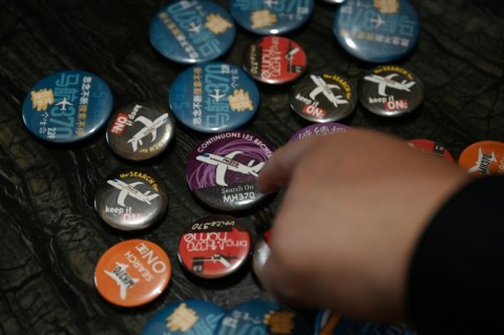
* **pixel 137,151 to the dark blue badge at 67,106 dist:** 2.3 inches
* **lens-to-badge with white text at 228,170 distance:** 21.2 inches
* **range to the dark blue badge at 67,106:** 22.4 inches
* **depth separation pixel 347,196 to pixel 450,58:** 8.0 inches
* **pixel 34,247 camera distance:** 20.6 inches
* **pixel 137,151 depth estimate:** 21.6 inches
